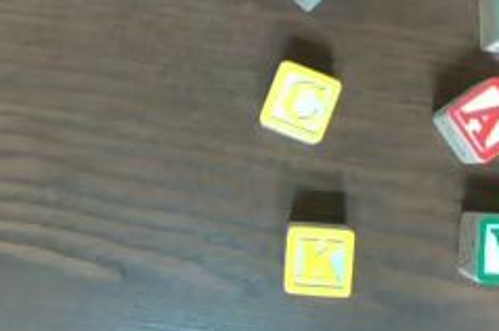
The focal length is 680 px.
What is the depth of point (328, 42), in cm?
33.9
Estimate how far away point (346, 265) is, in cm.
30.6
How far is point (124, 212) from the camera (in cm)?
33.7
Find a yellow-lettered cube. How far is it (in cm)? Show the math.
Position in the image: (302, 93)
Edges: (288, 134), (312, 71)
Apparent size = √((312 − 288)² + (134 − 71)²) = 67 px
Physical size ≈ 3.0 cm
Depth = focal length × physical size ÷ apparent size = 680 × 3.0 ÷ 67 = 30.4 cm
